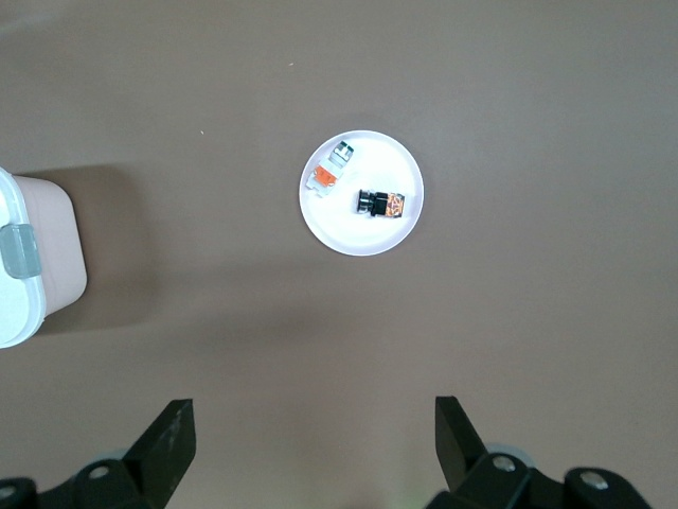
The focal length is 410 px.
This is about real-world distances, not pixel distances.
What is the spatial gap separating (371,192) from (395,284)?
14.9cm

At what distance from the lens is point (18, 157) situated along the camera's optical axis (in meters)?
0.631

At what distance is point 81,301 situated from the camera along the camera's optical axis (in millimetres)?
662

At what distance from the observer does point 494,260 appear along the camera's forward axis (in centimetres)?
63.6

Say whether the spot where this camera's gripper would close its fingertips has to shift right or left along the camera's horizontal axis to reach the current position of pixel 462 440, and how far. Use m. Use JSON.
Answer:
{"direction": "right", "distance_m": 0.046}

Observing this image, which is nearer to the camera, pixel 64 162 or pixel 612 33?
pixel 612 33

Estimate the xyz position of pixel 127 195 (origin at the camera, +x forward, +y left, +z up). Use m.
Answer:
(0.636, 0.334, 0.095)

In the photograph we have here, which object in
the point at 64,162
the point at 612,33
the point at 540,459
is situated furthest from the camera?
the point at 540,459

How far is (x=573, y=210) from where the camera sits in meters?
0.622

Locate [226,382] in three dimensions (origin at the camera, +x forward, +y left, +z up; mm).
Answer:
(674, 190, -208)

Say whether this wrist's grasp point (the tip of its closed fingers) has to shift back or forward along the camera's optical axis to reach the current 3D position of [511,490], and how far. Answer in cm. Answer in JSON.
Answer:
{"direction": "back", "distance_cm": 7.0}

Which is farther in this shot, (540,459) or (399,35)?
(540,459)

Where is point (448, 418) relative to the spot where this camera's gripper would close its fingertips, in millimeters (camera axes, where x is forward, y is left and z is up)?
(-33, -45, 8)

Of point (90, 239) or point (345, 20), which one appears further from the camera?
point (90, 239)

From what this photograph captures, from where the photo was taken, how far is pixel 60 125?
62.3 cm

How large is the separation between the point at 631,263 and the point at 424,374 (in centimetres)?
36.6

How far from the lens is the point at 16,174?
2.078ft

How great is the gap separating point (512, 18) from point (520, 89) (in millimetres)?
100

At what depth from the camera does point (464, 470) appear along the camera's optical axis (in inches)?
4.50

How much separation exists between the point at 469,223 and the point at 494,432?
35.0 cm

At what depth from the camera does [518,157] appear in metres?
0.613

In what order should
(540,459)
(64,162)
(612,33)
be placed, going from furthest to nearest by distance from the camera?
(540,459) > (64,162) > (612,33)

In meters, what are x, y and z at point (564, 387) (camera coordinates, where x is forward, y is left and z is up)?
(0.661, -0.362, -0.213)

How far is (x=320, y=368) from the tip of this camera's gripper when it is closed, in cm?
51.9

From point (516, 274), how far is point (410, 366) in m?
0.222

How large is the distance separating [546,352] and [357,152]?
436 mm

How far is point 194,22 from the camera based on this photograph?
0.598 m
